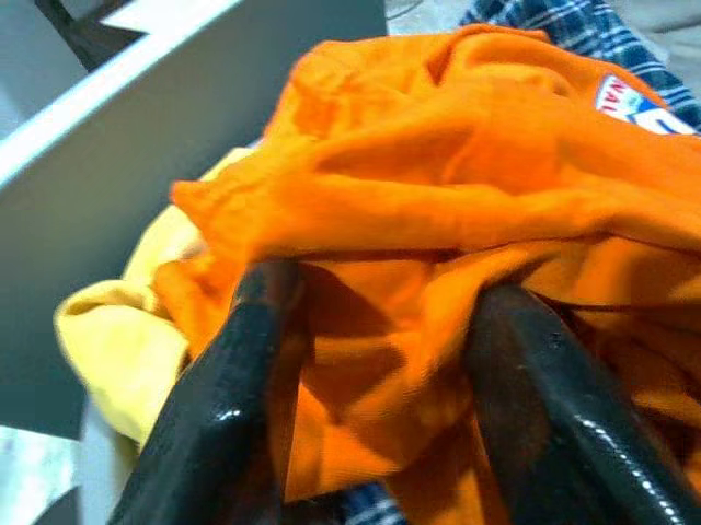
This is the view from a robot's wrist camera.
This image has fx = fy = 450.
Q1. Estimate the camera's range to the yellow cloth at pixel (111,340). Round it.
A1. Roughly 15 centimetres.

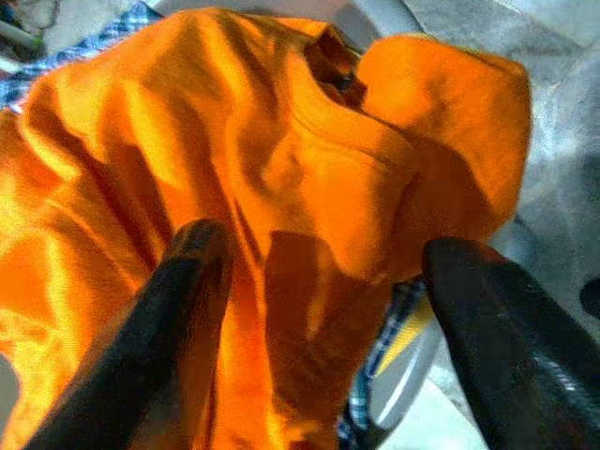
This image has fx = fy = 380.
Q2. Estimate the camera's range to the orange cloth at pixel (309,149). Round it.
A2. Roughly 12 centimetres.

